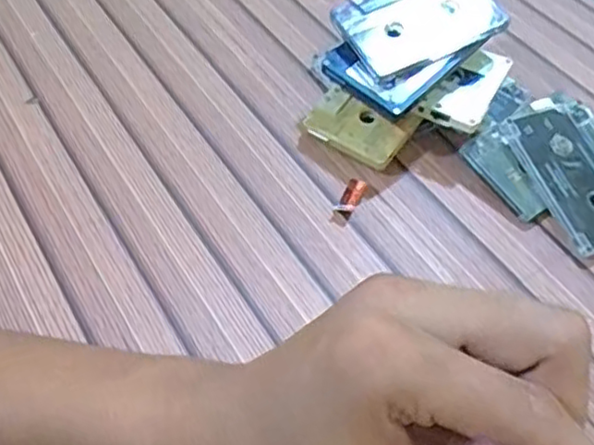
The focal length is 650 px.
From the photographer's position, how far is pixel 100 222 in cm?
39.0

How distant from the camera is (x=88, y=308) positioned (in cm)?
34.9

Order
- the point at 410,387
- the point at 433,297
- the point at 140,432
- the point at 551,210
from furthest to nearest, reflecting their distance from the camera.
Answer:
1. the point at 551,210
2. the point at 140,432
3. the point at 433,297
4. the point at 410,387

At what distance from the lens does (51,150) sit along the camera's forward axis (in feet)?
1.39

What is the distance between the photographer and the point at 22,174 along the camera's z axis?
0.40m

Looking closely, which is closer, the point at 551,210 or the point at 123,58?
the point at 551,210

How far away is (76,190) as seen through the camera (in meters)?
0.40

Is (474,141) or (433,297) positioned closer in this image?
(433,297)

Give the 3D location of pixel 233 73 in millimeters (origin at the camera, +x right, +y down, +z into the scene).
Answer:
(-49, -114, 487)

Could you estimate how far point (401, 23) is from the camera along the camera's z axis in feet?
1.42

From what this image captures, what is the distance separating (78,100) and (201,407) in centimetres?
30.4

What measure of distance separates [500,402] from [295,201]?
25.1 centimetres

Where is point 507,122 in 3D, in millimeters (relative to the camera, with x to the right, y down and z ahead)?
(138, -66, 436)

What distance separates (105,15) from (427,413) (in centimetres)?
45.4

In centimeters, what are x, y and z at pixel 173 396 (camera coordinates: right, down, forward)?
(-4.4, 6.2, 22.8)

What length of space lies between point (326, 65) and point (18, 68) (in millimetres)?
232

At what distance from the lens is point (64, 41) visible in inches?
19.57

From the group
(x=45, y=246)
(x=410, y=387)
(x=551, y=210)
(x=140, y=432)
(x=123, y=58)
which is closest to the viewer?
(x=410, y=387)

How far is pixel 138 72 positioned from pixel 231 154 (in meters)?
0.11

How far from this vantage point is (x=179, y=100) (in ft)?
1.51

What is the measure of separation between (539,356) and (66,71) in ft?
1.33

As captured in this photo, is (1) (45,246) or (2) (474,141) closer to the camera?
(1) (45,246)

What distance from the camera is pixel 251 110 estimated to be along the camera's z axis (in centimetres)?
46.4
